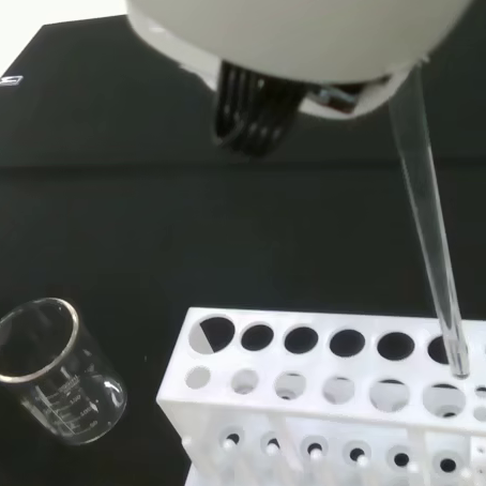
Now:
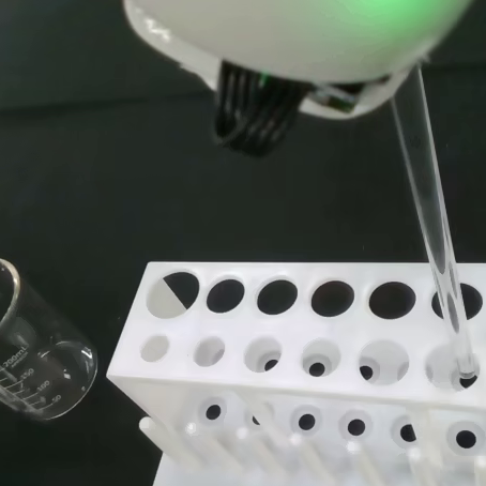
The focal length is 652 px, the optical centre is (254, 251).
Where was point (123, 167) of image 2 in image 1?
[147, 225]
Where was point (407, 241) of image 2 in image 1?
[398, 301]
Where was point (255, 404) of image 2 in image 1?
[280, 427]
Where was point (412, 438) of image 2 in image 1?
[404, 463]
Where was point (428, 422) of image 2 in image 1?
[423, 444]
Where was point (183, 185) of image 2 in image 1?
[202, 243]
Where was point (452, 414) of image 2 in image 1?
[437, 445]
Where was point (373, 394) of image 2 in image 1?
[382, 418]
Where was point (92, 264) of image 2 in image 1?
[120, 309]
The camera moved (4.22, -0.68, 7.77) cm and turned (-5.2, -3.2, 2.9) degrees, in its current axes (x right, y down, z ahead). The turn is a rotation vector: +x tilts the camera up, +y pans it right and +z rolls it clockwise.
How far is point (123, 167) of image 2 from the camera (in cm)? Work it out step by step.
Match in image 1: (147, 225)
Lens distortion: small
With the camera's turn undone = (147, 225) rotated by (5.2, 3.2, -2.9) degrees = (181, 170)
Disparity in x = 181 - 123 = 58 px
Pixels from centre = 181 - 254 = -73 px
Depth = (focal length · move right - pixels from centre · move ahead) / disparity = (652 · 4.22 - (-73) · 7.77) / 58 = (2751.44 - (-567.21)) / 58 = 3318.65 / 58 = 57.2 cm
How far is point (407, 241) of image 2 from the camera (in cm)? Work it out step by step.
Match in image 1: (398, 301)
Lens distortion: small
With the camera's turn undone = (398, 301) rotated by (5.2, 3.2, -2.9) degrees = (437, 234)
Disparity in x = 437 - 407 = 30 px
Pixels from centre = 437 - 254 = 183 px
Depth = (focal length · move right - pixels from centre · move ahead) / disparity = (652 · 4.22 - 183 · 7.77) / 30 = (2751.44 - 1421.91) / 30 = 1329.53 / 30 = 44.3 cm
